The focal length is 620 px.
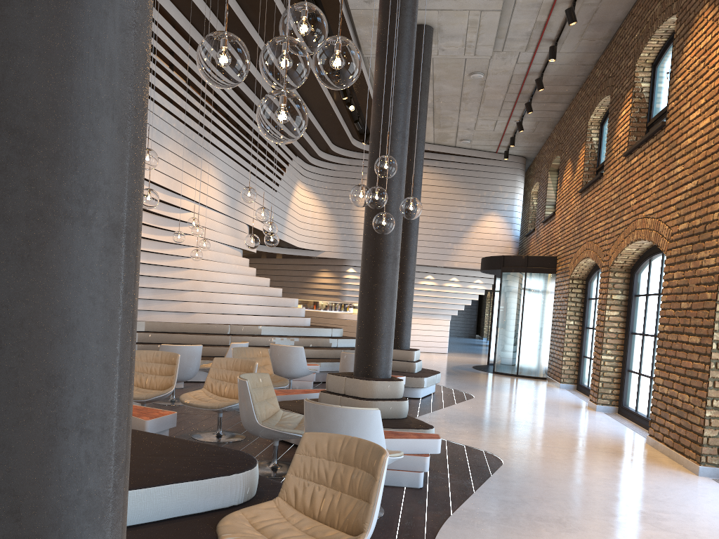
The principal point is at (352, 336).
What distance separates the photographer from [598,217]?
10.4 metres

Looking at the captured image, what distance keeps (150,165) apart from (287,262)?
49.2ft

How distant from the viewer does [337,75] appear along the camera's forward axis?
2.05 metres

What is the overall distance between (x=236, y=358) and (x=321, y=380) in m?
4.44

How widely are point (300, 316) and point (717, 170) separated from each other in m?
7.74

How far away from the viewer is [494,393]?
11.0 m

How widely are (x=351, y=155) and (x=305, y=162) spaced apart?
1410 mm

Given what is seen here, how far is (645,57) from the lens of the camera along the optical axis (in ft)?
28.9

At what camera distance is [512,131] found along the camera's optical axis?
16035 millimetres

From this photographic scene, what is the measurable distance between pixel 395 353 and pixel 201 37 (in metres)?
5.81

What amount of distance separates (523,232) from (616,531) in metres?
16.8

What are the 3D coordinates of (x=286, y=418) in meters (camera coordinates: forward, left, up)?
(5.32, 0.57, -0.71)

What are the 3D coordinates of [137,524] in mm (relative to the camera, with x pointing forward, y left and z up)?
(2696, 936, -820)

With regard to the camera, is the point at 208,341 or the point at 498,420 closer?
the point at 498,420

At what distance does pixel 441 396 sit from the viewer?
10.2 meters

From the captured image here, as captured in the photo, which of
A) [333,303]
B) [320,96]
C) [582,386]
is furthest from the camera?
[333,303]

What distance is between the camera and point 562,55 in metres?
11.2

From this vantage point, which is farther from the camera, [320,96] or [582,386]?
[320,96]

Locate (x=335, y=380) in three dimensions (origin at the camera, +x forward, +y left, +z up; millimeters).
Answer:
(5967, 164, -420)

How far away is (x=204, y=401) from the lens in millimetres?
6094

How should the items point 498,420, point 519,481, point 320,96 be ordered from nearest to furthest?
point 519,481, point 498,420, point 320,96

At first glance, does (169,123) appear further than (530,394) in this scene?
No

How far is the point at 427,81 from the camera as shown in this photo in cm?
1014
